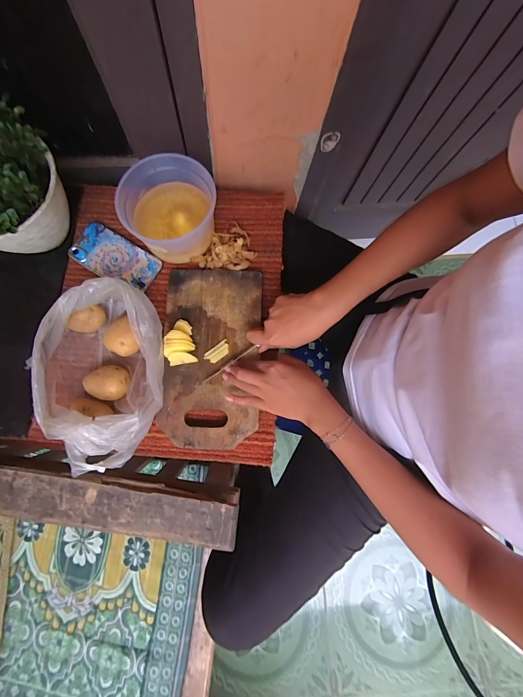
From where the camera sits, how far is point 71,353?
0.468 metres

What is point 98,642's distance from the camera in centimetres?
61.6

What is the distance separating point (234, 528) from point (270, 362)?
0.723ft

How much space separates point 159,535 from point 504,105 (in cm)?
89.7

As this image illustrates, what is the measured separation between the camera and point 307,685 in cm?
91.0

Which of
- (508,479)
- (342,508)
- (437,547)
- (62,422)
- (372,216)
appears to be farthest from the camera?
(372,216)

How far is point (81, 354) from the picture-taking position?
1.537ft

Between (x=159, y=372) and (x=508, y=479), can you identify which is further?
(x=159, y=372)

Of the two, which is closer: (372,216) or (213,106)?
(213,106)

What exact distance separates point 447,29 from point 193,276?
49.6 cm

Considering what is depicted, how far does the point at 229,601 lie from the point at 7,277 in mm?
597

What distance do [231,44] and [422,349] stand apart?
1.357 feet

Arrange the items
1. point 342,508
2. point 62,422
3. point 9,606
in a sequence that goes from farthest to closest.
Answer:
1. point 9,606
2. point 342,508
3. point 62,422

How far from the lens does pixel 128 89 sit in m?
0.376

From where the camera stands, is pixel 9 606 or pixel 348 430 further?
pixel 9 606

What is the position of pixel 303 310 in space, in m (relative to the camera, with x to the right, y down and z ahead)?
(0.051, -0.054, 0.390)

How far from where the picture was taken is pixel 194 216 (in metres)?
0.461

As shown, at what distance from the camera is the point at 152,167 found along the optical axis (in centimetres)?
42.1

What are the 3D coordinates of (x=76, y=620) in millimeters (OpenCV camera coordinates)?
(-364, 519, 617)

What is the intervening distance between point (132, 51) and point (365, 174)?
556 mm

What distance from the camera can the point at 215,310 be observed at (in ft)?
1.555

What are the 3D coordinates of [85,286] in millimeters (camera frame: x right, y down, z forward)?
(-242, -88, 383)

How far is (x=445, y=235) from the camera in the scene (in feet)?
1.135
